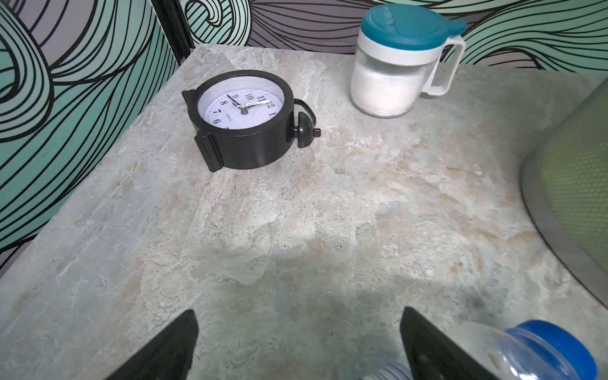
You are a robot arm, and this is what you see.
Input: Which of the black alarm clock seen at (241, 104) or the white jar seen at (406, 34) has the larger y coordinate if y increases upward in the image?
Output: The white jar.
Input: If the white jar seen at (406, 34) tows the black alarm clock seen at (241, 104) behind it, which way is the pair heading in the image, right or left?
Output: Right.
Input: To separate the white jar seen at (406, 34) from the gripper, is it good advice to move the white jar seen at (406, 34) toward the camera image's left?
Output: No.
